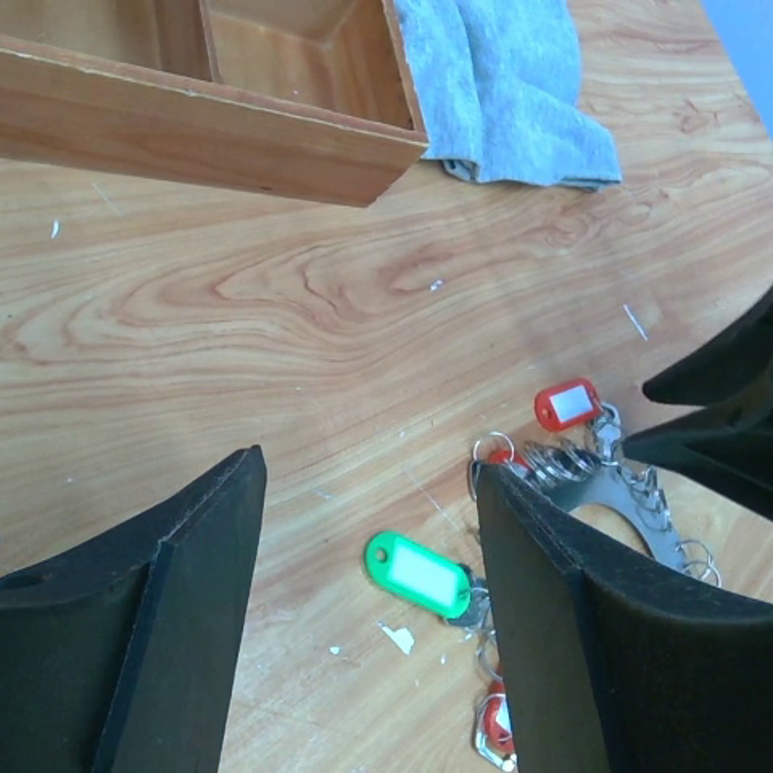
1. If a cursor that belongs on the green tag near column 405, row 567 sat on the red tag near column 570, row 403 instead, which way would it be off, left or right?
right
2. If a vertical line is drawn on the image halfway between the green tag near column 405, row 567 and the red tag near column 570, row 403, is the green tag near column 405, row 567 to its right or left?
left
